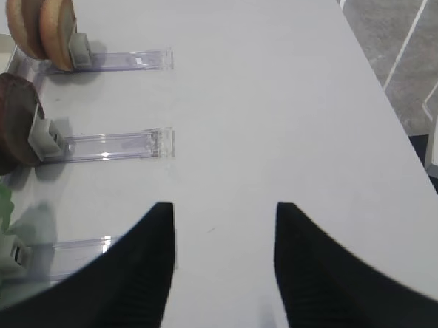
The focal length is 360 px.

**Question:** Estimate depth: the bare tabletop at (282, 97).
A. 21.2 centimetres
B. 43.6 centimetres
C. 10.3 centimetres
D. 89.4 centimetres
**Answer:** B.

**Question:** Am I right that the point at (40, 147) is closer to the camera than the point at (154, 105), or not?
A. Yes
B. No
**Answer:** A.

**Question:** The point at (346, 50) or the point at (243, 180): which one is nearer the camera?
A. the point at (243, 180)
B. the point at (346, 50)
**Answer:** A.

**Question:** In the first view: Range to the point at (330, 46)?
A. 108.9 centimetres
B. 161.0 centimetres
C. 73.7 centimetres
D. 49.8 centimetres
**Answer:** D.

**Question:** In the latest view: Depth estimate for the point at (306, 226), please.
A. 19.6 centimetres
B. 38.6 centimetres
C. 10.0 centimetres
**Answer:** C.

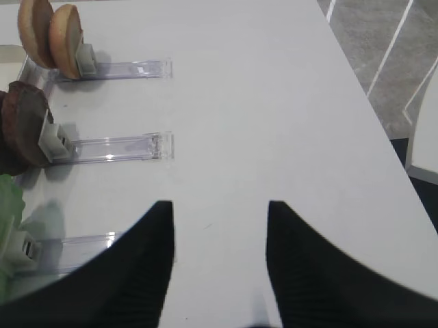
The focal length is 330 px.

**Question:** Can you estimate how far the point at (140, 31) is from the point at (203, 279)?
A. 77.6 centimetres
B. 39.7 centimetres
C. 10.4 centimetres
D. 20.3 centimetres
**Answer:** B.

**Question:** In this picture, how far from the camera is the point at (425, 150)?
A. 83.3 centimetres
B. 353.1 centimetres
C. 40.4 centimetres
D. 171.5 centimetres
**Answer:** C.

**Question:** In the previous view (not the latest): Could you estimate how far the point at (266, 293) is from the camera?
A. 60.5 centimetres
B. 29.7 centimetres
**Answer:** B.

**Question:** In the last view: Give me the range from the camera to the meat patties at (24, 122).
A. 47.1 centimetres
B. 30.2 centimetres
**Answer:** B.

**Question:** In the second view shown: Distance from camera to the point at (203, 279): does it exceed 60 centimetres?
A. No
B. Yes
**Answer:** A.

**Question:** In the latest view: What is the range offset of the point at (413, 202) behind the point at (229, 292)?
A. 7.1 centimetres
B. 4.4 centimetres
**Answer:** A.

